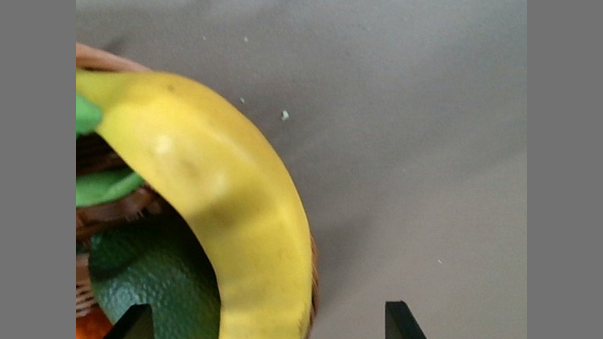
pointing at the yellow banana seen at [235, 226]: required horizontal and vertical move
0.8 cm left and 4.6 cm up in the gripper frame.
